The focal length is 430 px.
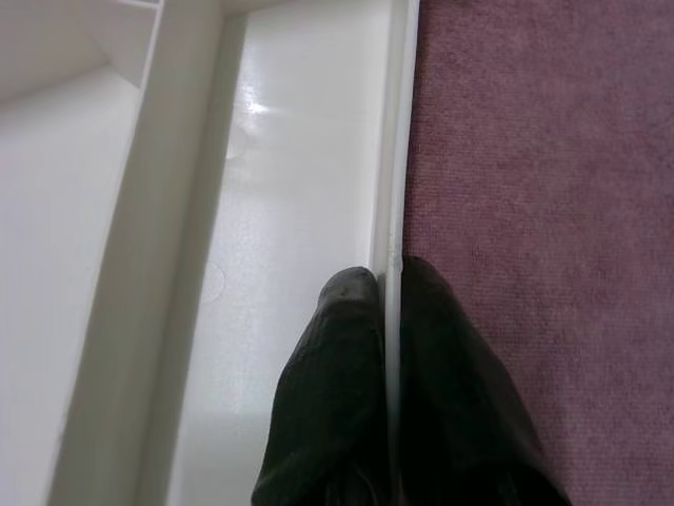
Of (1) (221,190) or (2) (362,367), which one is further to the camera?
(1) (221,190)

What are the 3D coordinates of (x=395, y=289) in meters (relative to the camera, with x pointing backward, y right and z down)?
(-0.079, 0.010, 0.007)

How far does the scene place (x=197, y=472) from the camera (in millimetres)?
105

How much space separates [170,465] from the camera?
10.6 centimetres

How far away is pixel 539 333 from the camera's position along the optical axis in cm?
10.8

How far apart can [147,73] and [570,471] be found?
137mm

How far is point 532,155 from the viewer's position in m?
0.122

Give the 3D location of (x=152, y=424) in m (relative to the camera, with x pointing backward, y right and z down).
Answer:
(-0.109, -0.048, 0.043)

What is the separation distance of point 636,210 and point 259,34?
0.126m

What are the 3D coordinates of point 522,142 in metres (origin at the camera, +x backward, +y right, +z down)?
(-0.123, 0.053, -0.032)

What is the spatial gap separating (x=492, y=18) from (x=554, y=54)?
0.022 meters

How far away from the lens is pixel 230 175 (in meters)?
0.127

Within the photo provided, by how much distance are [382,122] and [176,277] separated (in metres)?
0.074

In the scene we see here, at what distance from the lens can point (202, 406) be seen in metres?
0.109

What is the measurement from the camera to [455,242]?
11.6cm

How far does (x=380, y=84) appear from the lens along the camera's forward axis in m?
0.132

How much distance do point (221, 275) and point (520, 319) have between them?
8.0 centimetres

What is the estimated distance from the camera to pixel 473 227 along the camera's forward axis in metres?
0.117

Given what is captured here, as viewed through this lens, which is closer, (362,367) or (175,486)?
(362,367)

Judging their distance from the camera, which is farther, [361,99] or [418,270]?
[361,99]

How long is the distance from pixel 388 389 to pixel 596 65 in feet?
0.409
